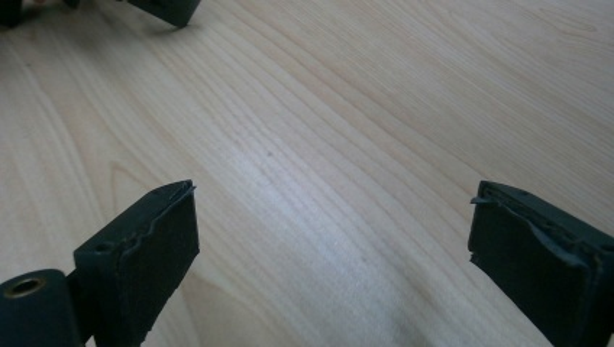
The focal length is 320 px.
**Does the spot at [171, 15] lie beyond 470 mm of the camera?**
No.

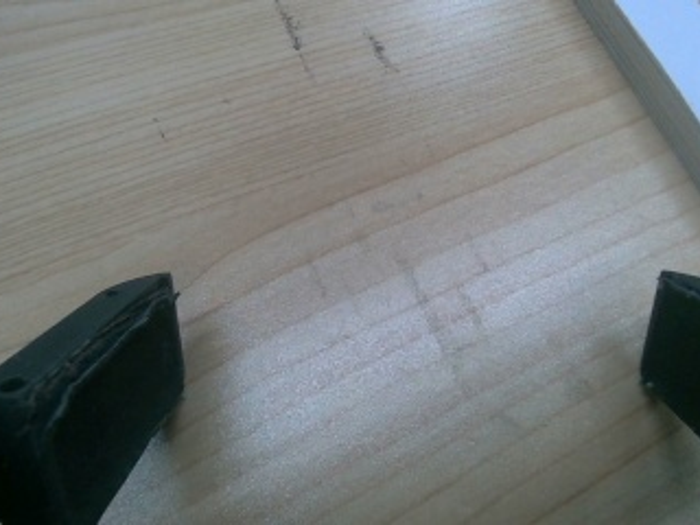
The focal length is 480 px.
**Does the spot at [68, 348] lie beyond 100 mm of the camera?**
No.

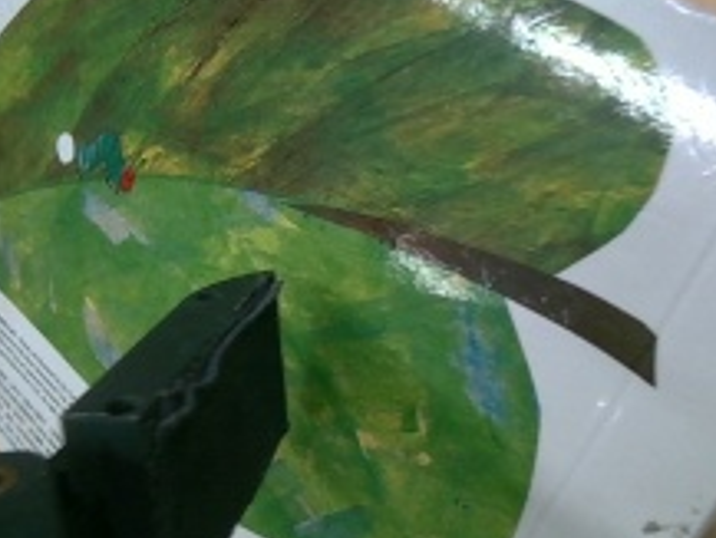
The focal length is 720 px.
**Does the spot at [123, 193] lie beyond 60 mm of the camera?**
Yes.

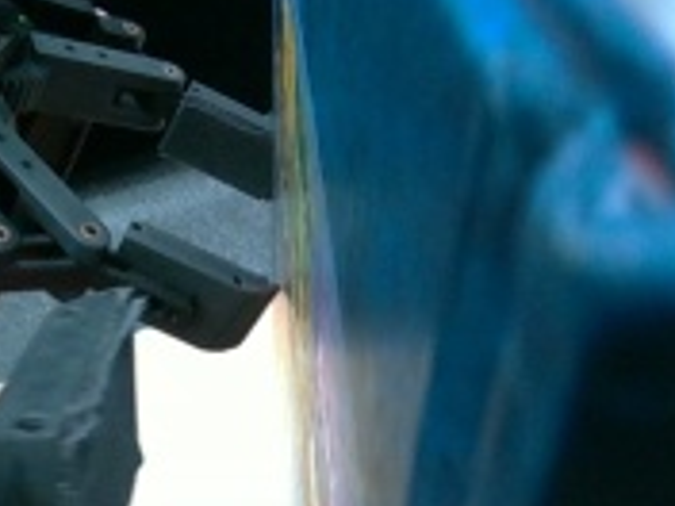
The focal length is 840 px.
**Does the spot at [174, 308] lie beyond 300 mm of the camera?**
No.

